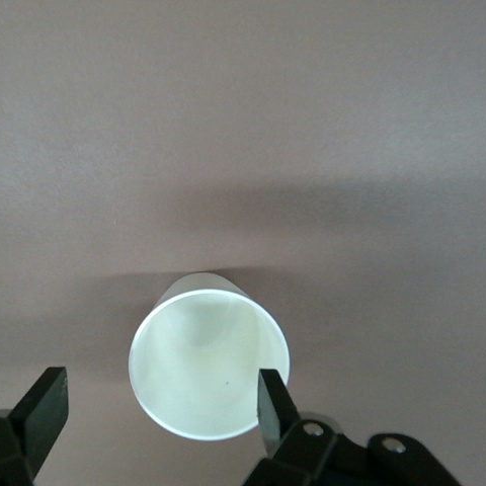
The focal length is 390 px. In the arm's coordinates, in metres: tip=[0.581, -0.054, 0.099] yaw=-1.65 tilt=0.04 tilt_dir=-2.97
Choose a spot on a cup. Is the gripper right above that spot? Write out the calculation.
Cup: pixel (207, 338)
Going straight down, the gripper lands at: (170, 319)
Offset right in the image ≈ 0.025 m
Offset up in the image ≈ -0.015 m
Image right, in the arm's axes = (cos(yaw), sin(yaw)) = (cos(-1.65), sin(-1.65)) = (-0.079, -0.997)
Image up, in the arm's axes = (-sin(yaw), cos(yaw)) = (0.997, -0.079)
Move = offset right × image right + offset up × image up = 0.025 × (-0.079, -0.997) + (-0.015) × (0.997, -0.079) = (-0.017, -0.024) m
New position = tip + move = (0.581, -0.054) + (-0.017, -0.024) = (0.564, -0.078) m
Distance to move = √((-0.017)² + (-0.024)²) = 0.029 m
Lined up (within 0.02 m)? 0.029 ≥ 0.02, so no
